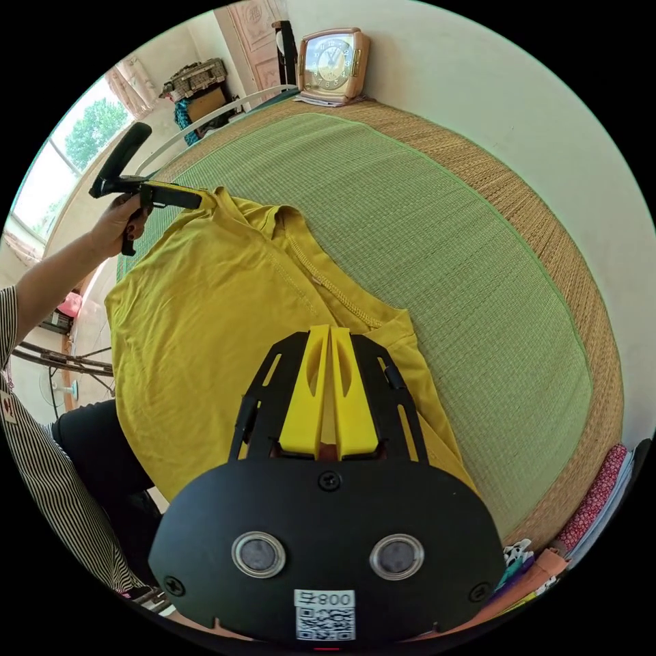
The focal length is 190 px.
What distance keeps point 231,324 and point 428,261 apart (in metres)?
0.259

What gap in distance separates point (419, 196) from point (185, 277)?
388 millimetres

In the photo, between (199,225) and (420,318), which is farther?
(199,225)

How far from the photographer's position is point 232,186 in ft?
0.960

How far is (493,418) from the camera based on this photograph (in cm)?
16.6

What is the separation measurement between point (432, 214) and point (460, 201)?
76mm

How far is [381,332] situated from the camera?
0.197m

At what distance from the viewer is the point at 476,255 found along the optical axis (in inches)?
8.29

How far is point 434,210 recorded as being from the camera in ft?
0.757

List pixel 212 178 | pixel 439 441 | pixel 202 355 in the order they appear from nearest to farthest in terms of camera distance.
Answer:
pixel 439 441 < pixel 202 355 < pixel 212 178

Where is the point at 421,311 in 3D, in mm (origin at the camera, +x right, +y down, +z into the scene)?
(104, -26, 205)

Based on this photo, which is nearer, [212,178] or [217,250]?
[217,250]

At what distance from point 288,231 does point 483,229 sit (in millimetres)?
300

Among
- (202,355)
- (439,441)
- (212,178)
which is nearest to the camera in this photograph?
(439,441)

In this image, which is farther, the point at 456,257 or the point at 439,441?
the point at 456,257

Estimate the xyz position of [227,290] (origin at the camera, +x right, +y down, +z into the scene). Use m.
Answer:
(-0.136, -0.057, 0.227)

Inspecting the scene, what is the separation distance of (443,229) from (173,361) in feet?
1.375

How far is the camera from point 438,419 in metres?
0.170

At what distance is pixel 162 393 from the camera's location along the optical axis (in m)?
0.196

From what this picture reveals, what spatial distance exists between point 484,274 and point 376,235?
0.158 metres

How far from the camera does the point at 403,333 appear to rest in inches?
7.36

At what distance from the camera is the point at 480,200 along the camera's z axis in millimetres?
226

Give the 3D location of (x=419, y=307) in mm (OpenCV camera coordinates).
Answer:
(102, -31, 207)
